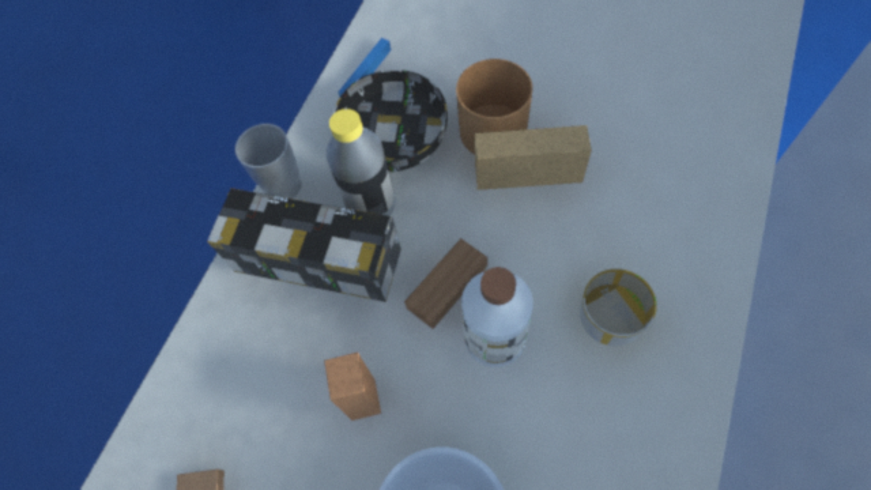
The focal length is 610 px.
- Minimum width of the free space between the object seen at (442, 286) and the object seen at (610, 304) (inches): 4.2in
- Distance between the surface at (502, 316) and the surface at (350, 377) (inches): 5.6in
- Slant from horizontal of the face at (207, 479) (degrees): 0 degrees
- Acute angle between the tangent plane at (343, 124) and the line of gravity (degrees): 90 degrees
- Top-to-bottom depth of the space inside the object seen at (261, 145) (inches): 3.1in
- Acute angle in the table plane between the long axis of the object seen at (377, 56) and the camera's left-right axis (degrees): 59 degrees
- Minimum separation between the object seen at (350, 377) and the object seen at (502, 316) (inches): 4.0in
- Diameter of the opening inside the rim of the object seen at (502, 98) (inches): 3.2in
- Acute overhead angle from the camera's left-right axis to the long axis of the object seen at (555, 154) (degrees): 3 degrees
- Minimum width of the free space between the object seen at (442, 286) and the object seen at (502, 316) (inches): 0.9in
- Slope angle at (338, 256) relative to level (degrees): 0 degrees
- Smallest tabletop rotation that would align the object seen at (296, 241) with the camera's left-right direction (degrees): 13 degrees
